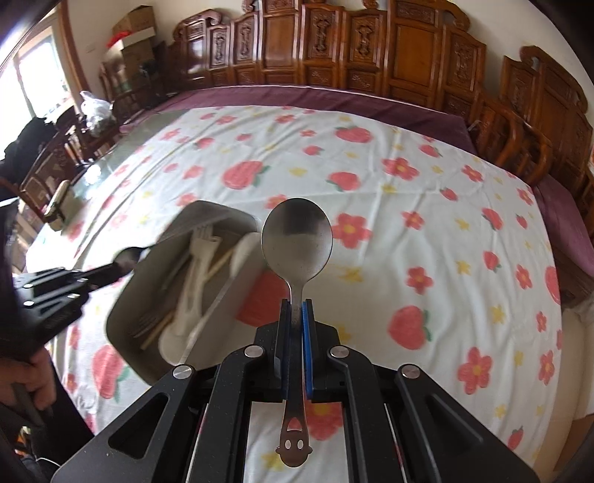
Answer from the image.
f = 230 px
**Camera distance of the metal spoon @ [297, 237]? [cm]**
13.2 centimetres

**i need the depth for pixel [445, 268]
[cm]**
24.7 centimetres

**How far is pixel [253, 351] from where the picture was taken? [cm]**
7.8 centimetres

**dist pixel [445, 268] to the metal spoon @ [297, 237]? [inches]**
8.9 inches

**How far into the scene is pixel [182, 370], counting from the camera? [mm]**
63 millimetres

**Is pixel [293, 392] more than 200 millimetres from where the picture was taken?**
no

